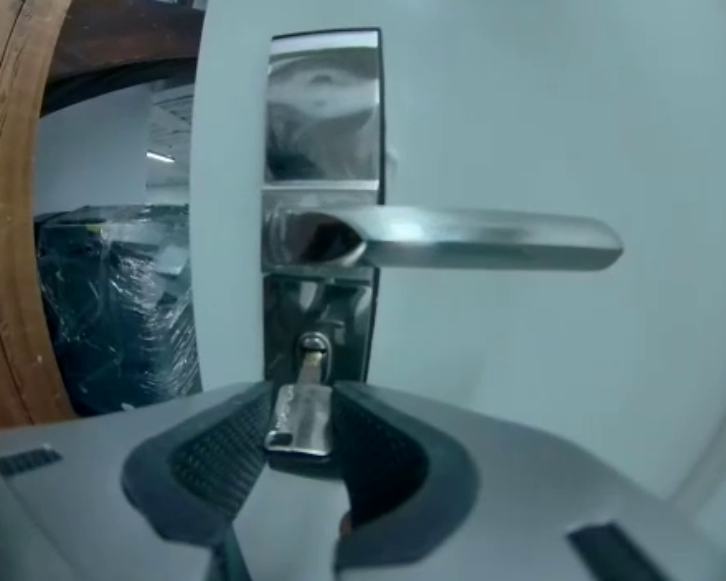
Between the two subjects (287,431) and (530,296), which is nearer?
(287,431)

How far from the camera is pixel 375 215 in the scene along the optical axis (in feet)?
0.240

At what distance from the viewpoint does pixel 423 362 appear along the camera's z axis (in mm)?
157

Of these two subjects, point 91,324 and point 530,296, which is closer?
point 530,296

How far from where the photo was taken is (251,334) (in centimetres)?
15.1

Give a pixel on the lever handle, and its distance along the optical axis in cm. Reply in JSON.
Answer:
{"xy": [476, 236], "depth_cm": 7.5}

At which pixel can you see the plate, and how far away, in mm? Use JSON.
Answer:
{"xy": [324, 103], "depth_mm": 112}

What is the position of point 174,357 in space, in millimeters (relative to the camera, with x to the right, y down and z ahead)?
(-588, 236, 648)

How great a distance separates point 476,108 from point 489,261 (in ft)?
0.337

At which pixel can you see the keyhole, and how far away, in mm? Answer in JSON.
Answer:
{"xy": [314, 354], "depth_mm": 149}

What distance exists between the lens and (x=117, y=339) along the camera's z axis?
512mm

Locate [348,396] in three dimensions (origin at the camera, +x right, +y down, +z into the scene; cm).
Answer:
(-0.5, 4.3, 10.0)

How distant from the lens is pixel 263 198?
12.5 centimetres

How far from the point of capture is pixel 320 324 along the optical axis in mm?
142

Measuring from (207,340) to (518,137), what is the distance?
0.238 m

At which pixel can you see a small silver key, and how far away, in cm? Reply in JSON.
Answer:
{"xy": [299, 413], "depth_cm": 10.6}

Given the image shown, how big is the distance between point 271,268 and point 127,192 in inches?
116.20

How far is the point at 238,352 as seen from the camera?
6.10 inches

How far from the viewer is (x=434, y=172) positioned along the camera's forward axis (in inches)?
5.04

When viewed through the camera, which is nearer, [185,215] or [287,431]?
[287,431]

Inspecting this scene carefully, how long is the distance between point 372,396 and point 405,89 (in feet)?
0.507
